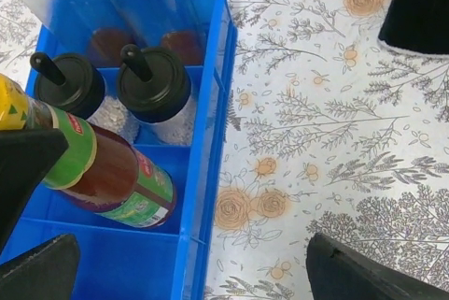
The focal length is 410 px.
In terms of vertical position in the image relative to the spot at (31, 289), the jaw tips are further up.
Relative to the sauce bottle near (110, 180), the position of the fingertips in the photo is lower.
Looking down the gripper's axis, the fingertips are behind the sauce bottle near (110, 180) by 8.1 cm.
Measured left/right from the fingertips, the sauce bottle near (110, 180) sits 4.9 cm left.
